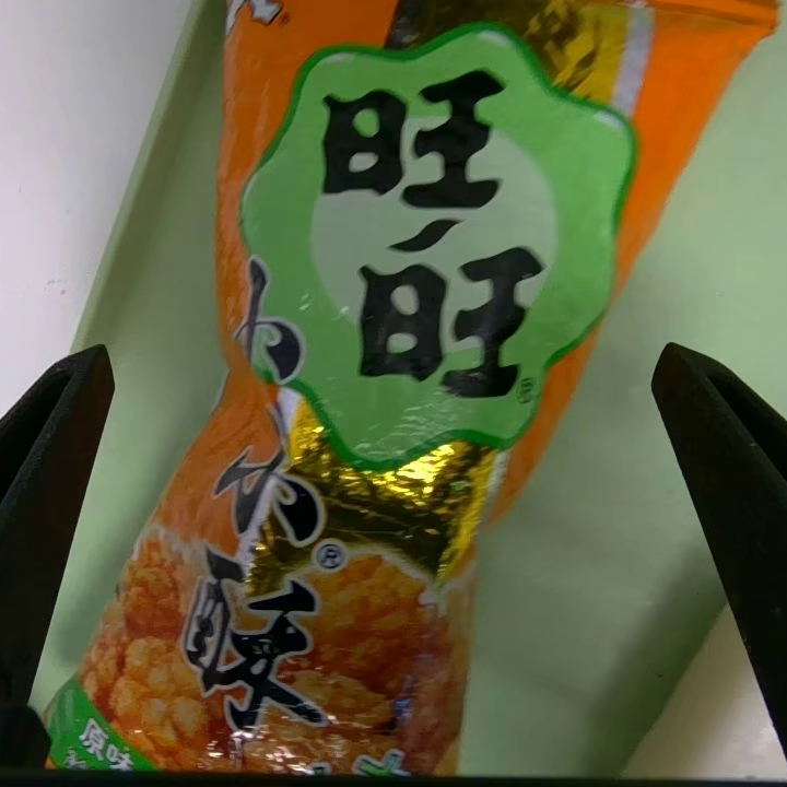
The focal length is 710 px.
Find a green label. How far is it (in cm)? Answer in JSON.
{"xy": [432, 200], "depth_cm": 11.5}
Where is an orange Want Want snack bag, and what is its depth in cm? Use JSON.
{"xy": [461, 132], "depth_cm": 11.6}
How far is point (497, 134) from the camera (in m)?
0.115
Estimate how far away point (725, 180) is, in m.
0.147
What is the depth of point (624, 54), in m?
0.117
